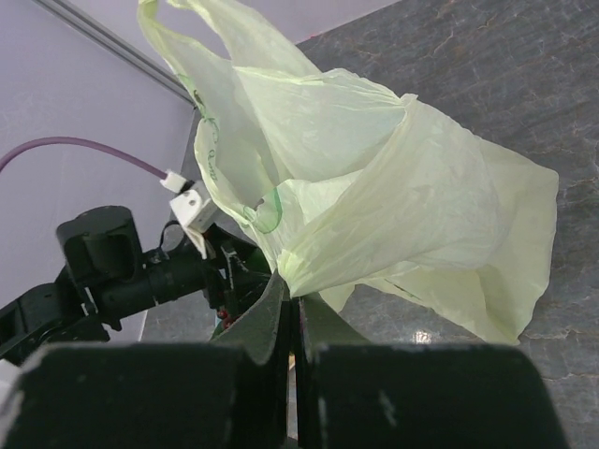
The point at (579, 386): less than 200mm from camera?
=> no
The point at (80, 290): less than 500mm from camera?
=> yes
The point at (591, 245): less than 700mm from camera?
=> yes
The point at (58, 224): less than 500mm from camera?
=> no
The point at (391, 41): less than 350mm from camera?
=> no
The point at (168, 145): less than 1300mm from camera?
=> yes
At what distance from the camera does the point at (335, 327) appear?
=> Around 87mm.
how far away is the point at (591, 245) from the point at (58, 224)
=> Straight line: 866mm.
